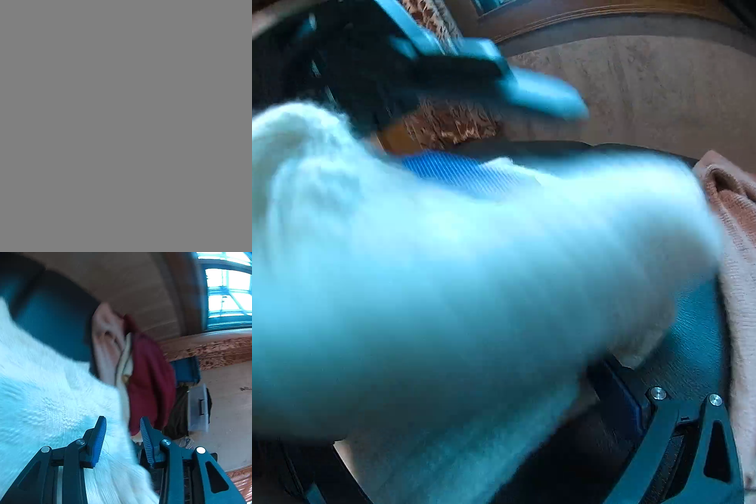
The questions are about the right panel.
What's the camera depth reading for point (647, 108)?
The camera is 431 millimetres from point (647, 108).
Depth reading at point (623, 99)?
It's roughly 465 millimetres from the lens.
Out of point (536, 127) and point (649, 114), which is closer in?
I'd say point (649, 114).
how far away is point (643, 105) from the camera in this shot
Maybe 435 millimetres.
